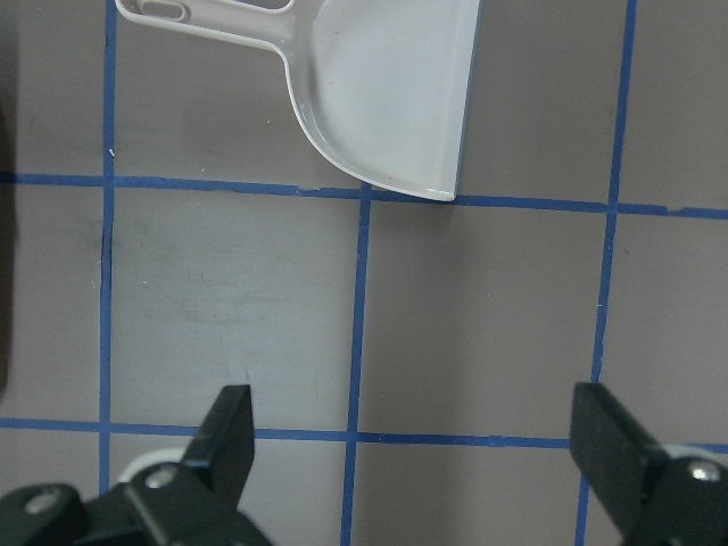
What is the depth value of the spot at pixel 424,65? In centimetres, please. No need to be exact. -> 49 centimetres.
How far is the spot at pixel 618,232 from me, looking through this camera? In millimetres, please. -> 516 millimetres.
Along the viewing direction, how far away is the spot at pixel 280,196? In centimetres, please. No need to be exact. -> 50 centimetres.
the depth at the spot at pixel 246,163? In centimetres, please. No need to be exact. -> 50 centimetres.
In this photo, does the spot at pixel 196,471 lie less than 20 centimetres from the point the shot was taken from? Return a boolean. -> True
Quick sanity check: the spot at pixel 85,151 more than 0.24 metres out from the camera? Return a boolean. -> True
